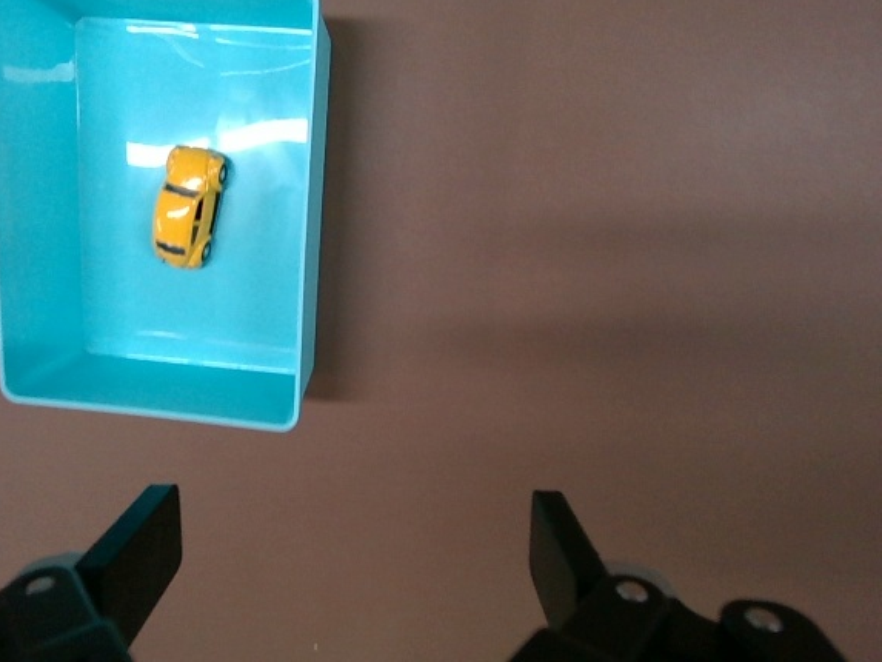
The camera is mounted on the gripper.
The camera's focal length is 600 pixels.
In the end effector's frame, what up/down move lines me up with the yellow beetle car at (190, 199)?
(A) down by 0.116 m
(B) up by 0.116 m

B

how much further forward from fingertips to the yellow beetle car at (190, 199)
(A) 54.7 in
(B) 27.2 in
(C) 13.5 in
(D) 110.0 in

C

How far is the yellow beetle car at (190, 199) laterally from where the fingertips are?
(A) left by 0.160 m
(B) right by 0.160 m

A

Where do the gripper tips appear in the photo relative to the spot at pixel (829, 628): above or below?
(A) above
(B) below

A

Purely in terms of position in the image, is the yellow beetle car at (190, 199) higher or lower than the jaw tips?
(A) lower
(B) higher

B

